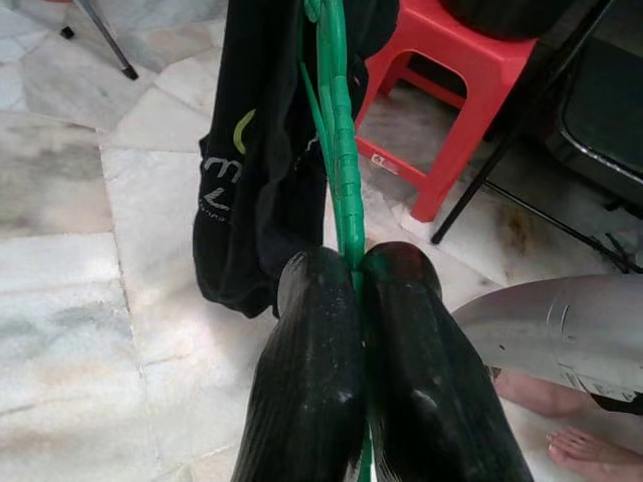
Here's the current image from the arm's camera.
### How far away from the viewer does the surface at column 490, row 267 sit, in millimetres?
1007mm

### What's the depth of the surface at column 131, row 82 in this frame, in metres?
1.029m

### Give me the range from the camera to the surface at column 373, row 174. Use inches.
43.2in

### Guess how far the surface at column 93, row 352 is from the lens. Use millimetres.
731mm

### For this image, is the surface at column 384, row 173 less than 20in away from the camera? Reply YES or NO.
NO

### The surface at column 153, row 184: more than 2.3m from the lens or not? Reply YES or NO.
NO

